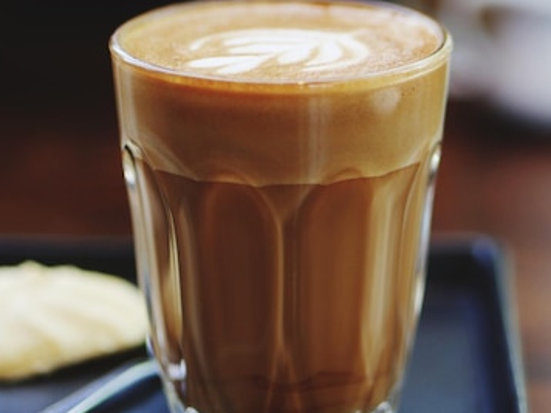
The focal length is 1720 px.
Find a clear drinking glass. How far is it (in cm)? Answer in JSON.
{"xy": [282, 214], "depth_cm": 39.0}
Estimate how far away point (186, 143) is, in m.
0.385
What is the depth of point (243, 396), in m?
0.407
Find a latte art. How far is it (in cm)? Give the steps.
Pixel: (276, 50)
Edges: (191, 53), (367, 47)
Size in the image = sqrt((367 - 191)^2 + (53 - 47)^2) = 176 px
True size: about 4.1 cm
Distance from the camera = focal length * true size / size in the image = 1720 * 4.1 / 176 = 40.1 cm
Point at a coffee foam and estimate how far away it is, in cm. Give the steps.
Pixel: (280, 92)
Edges: (119, 92), (444, 88)
Size in the image = sqrt((444 - 119)^2 + (92 - 88)^2) = 325 px
True size: about 7.3 cm
Distance from the camera = focal length * true size / size in the image = 1720 * 7.3 / 325 = 38.6 cm
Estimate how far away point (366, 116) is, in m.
0.384
